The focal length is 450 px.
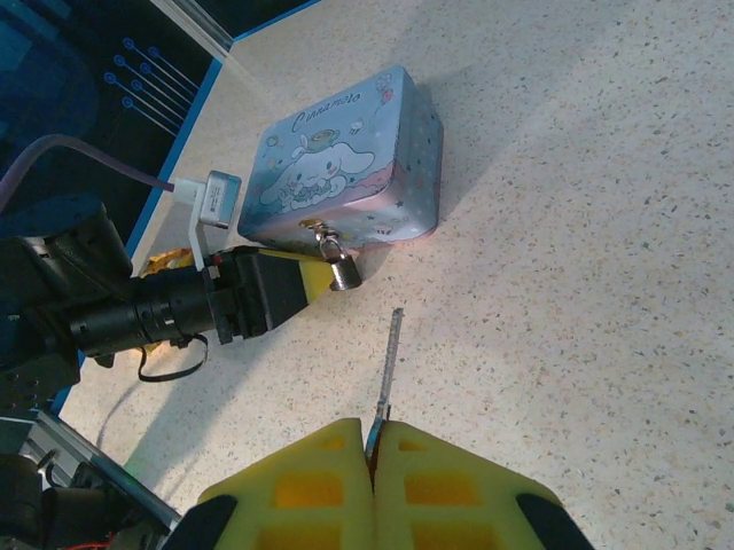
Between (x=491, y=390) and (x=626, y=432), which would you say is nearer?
(x=626, y=432)

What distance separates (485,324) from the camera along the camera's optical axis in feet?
1.037

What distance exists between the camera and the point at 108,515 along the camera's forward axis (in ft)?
1.483

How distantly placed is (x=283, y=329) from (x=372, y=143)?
0.648 ft

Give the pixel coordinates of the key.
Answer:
(390, 361)

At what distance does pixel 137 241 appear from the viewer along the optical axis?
76.1cm

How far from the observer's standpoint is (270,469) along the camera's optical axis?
0.071 meters

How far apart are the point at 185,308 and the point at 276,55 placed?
516mm

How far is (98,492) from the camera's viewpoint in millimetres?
468

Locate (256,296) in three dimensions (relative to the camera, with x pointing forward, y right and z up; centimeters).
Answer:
(33.8, -8.5, -1.3)

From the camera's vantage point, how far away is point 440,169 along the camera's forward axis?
1.307 ft

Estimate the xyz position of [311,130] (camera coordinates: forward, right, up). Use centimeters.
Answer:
(40.7, -5.2, 13.6)

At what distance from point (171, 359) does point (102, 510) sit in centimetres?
16.6

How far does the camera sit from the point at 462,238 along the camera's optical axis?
35.6cm

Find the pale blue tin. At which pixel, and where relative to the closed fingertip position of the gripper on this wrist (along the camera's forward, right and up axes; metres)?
(345, 160), offset (0.267, -0.020, 0.130)

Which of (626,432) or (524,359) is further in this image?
(524,359)

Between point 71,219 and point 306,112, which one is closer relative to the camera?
point 71,219

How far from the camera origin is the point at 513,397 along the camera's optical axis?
0.936ft

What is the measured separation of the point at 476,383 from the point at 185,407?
0.331 meters
